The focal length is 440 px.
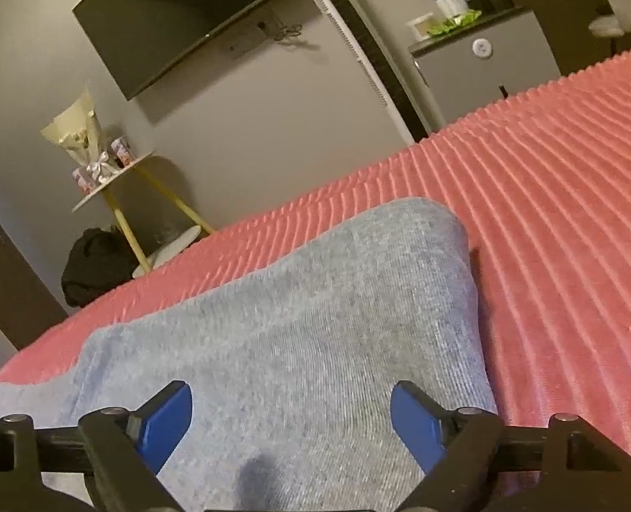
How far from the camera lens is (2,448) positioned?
66 mm

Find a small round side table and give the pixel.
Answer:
[123,225]

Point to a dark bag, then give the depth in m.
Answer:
[96, 264], 2.010 m

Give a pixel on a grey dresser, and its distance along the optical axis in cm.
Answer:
(487, 63), 118.6 cm

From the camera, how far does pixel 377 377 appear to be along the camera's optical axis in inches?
6.84

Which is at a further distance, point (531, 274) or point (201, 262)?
point (201, 262)

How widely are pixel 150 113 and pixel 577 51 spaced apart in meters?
1.856

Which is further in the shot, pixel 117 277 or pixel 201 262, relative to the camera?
pixel 117 277

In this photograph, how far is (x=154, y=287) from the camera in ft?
1.817

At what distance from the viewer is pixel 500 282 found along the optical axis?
199mm

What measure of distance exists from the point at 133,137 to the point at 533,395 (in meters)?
2.264

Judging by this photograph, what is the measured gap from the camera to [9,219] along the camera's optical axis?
2.435 metres

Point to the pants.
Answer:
[315,312]

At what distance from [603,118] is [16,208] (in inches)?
118.28

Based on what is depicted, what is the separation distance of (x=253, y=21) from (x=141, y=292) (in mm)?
1552

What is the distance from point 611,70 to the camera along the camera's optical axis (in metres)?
0.359

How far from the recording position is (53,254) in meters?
2.504

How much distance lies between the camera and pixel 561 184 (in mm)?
241

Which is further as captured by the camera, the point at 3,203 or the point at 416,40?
the point at 3,203

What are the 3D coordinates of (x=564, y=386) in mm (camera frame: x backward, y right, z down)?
(-131, 87, 43)

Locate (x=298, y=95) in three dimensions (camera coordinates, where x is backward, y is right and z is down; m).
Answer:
(-1.851, -0.068, -0.703)
